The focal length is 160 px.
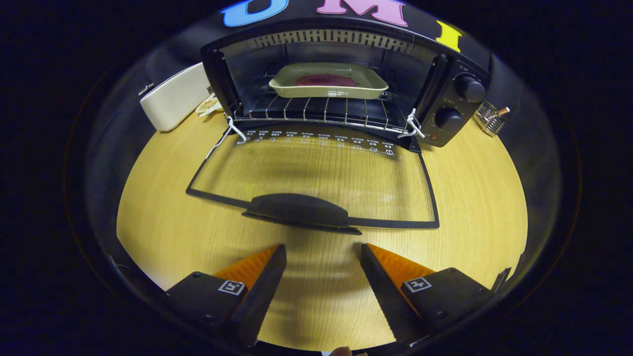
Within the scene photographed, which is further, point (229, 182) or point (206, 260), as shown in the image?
point (229, 182)

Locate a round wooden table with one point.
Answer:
(162, 217)

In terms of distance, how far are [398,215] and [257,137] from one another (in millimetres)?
235

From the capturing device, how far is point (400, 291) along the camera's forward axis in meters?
0.062

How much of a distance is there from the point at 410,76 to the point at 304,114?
166 millimetres

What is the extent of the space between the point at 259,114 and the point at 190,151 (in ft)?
0.543

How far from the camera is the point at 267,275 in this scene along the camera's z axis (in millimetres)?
91

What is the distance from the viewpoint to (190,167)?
207mm

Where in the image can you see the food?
[326,79]

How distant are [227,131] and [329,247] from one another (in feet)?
0.660

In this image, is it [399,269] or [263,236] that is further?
[263,236]

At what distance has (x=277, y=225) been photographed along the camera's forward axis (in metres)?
0.170

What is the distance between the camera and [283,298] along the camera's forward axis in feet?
0.421

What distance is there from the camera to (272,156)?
21.1 centimetres

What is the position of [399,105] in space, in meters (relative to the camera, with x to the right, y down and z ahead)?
(0.122, -0.142, 0.202)

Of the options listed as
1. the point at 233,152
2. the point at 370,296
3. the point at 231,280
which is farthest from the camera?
the point at 233,152

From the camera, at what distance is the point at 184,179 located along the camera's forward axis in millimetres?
196

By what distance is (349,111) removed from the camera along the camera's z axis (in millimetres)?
235

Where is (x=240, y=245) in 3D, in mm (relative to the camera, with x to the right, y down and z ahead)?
(-93, 79, 156)
